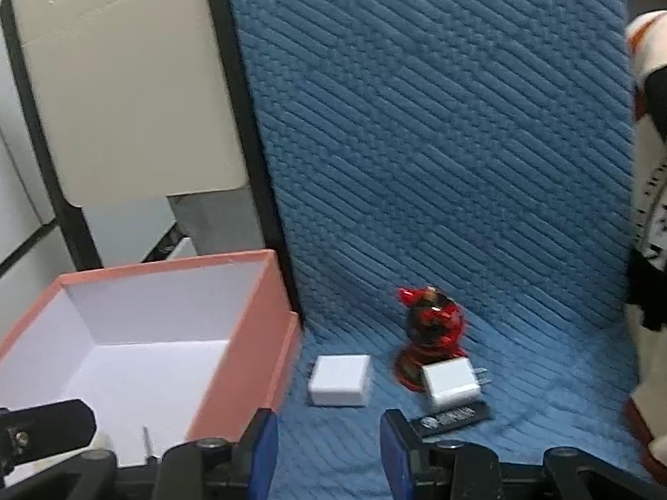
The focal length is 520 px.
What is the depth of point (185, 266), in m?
0.571
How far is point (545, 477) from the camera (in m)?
0.084
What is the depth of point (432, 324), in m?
0.470
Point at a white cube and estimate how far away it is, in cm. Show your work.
Position in the image: (339, 381)
Endpoints: (308, 381), (370, 381)
Size in pixels = 370 - 308 = 62 px
Real size: about 5.9 cm
Depth = focal length * real size / size in pixels = 520 * 5.9 / 62 = 49.5 cm
